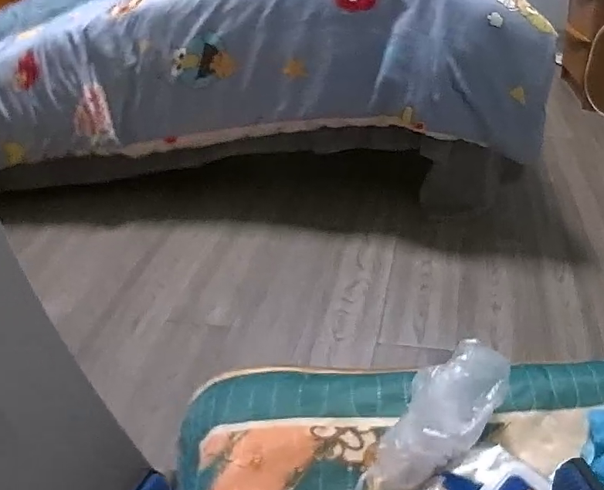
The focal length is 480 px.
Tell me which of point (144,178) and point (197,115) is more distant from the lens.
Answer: Point (144,178).
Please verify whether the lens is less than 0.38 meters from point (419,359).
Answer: Nope.
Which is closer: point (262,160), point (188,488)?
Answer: Point (188,488).
